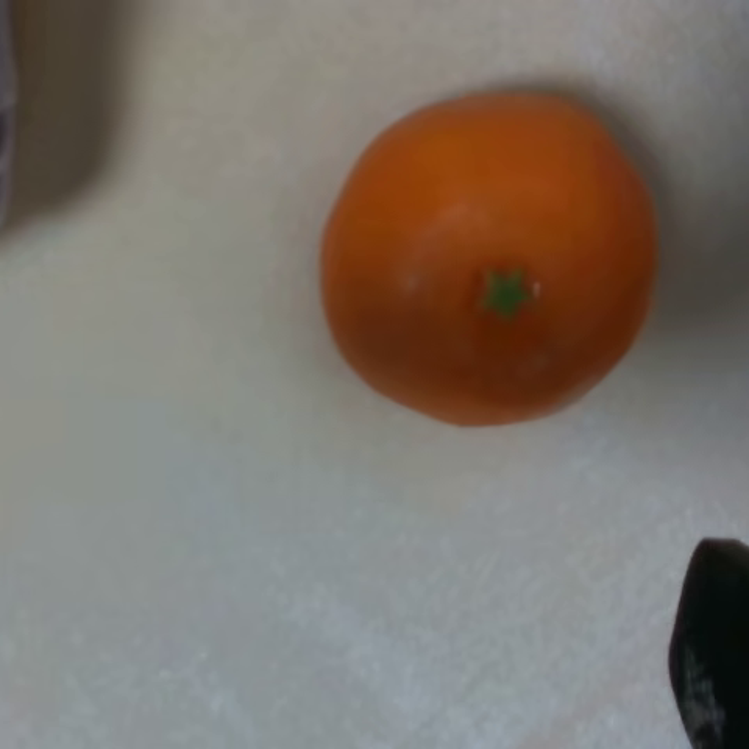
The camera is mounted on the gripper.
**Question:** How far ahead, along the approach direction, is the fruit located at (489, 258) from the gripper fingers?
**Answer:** 3.3 in

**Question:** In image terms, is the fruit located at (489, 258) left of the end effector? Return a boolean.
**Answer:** false

